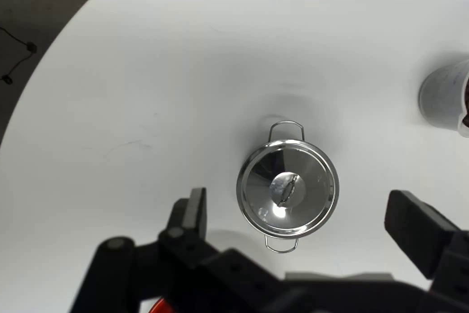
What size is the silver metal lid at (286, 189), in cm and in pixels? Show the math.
Actual size ≈ 10.0 cm
Edge pixels: (257, 228), (318, 148)
Apparent size = sqrt((318 - 257)^2 + (228 - 148)^2) = 101 px
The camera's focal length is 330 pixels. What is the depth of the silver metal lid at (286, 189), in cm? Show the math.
Depth = focal length * actual size / apparent size = 330 * 10.0 / 101 = 32.7 cm
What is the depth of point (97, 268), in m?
0.096
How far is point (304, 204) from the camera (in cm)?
32.8
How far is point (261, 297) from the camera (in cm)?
8.1
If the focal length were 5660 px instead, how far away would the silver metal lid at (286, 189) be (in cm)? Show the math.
Depth = focal length * actual size / apparent size = 5660 * 10.0 / 101 = 560.4 cm
